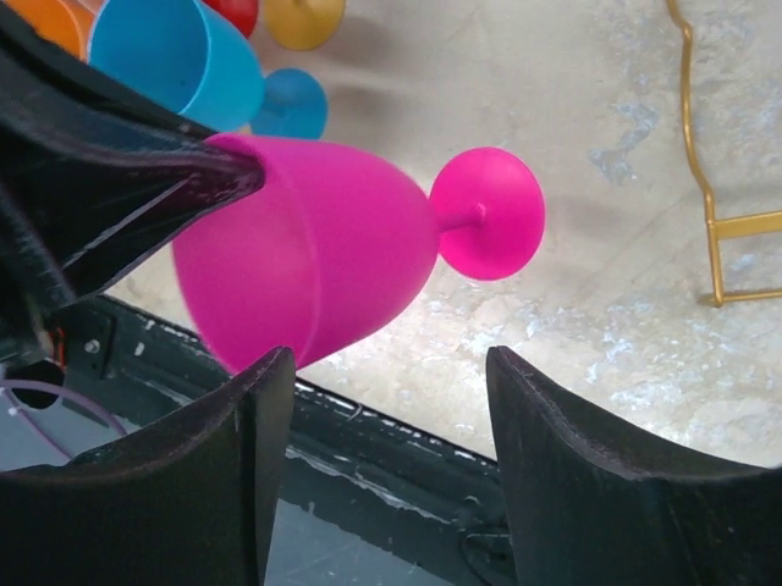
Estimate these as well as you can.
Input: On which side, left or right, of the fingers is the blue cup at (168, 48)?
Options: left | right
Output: left
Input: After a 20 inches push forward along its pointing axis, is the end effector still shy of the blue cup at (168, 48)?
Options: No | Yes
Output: No
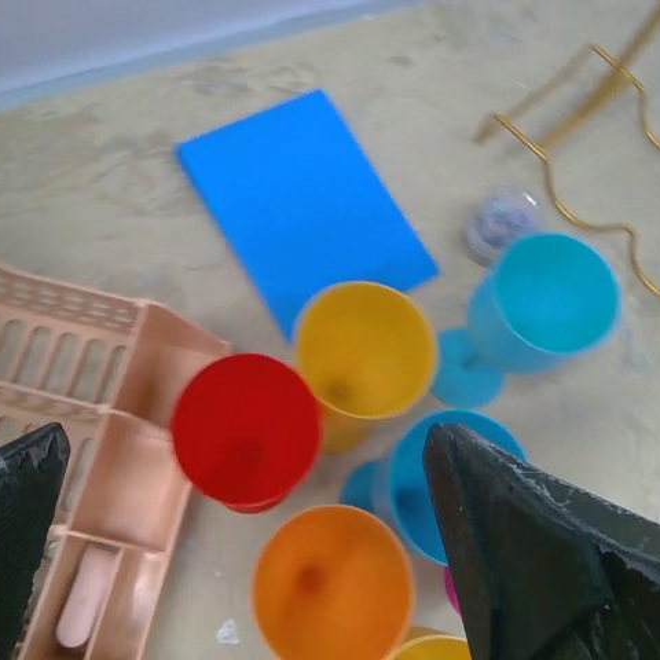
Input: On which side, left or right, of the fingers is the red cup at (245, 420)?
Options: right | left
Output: left
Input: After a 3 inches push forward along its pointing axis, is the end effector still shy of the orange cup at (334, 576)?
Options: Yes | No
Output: No
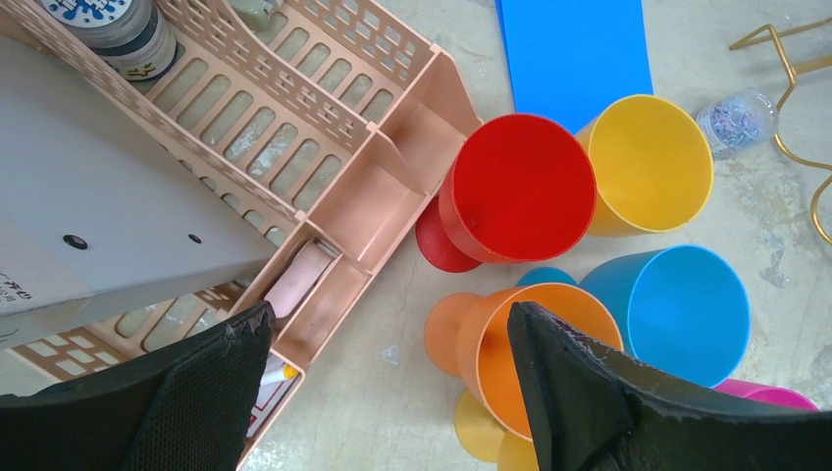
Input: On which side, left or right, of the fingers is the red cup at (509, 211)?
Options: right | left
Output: right
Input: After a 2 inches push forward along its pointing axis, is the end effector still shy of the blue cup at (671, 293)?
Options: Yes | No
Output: Yes
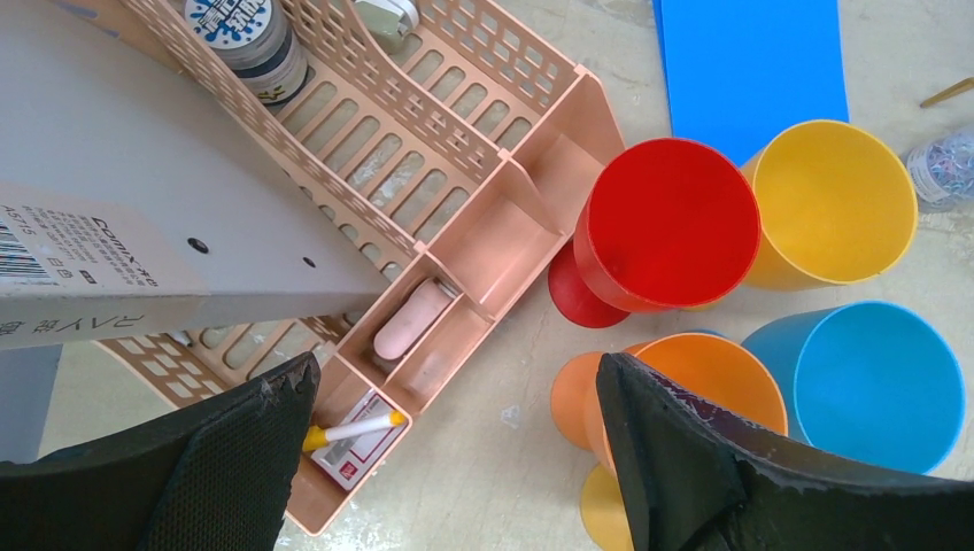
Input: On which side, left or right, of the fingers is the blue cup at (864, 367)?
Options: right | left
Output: right
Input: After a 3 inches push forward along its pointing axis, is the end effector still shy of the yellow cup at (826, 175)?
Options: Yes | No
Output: Yes
